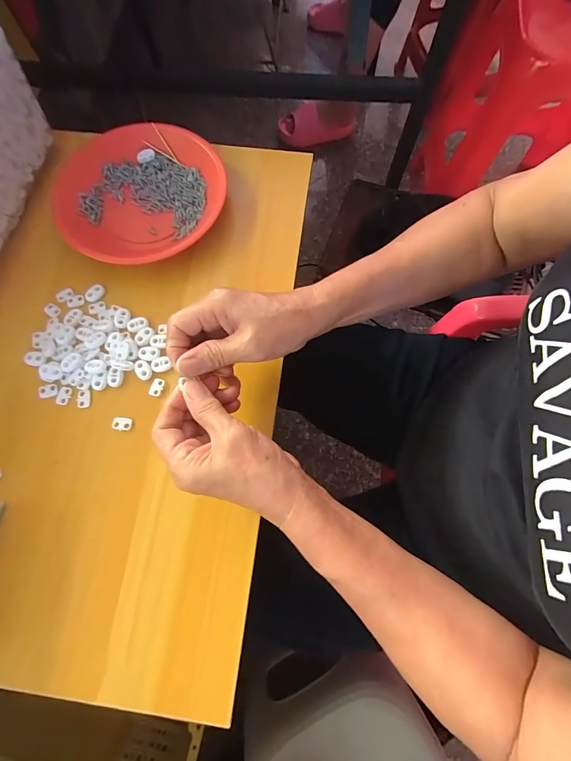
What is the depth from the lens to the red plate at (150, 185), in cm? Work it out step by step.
Opposite edges: (52, 191), (227, 191)
True span parallel to the image plane: about 20.9 cm
Span in the image = 227 - 52 = 175 px
Focal length: about 350 px
Distance from the camera = focal length * true span / span in the image = 350 * 20.9 / 175 = 41.8 cm
